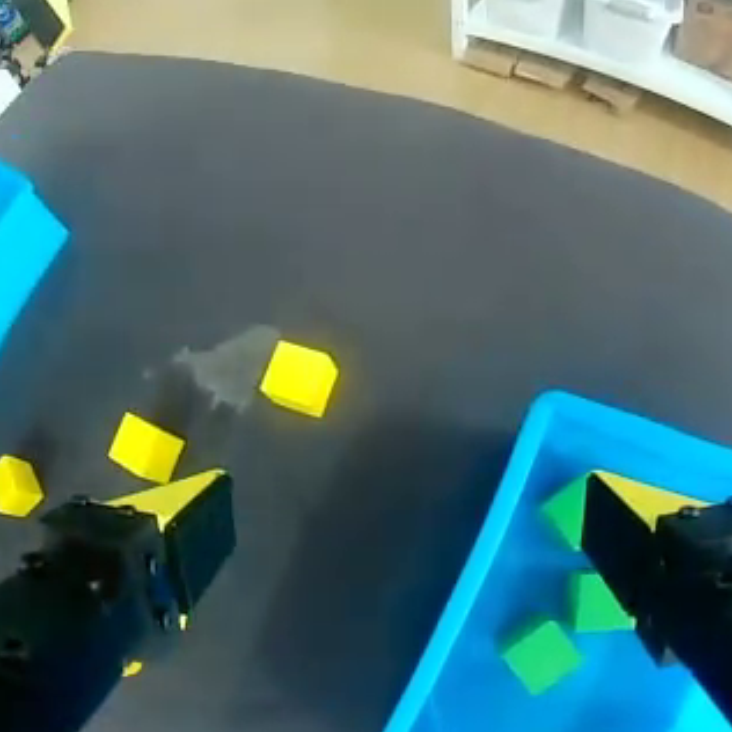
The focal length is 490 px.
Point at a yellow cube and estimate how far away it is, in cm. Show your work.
Location: (299, 376)
Edge pixels: (266, 367), (330, 388)
Size in the image = √((330 - 266)² + (388 - 367)²) = 67 px
True size ≈ 3.7 cm
Depth = focal length · true size / size in the image = 490 · 3.7 / 67 = 27.1 cm
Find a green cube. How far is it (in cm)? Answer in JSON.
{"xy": [540, 654], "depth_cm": 17.8}
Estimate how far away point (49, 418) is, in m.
0.274
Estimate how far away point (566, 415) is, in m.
0.195
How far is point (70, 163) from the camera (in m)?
0.387
